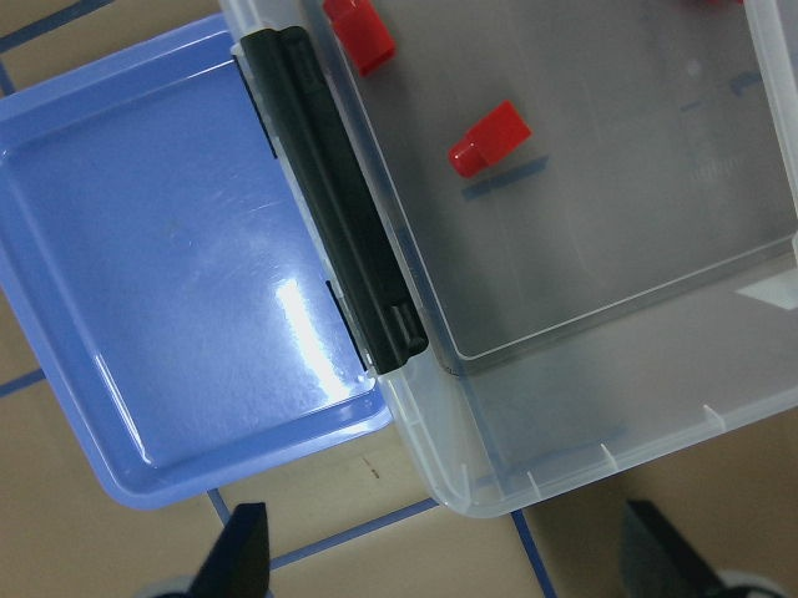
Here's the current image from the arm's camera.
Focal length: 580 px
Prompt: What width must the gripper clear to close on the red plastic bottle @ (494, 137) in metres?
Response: 0.032

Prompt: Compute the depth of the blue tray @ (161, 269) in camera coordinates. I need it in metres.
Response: 0.467

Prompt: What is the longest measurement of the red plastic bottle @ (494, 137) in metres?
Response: 0.059

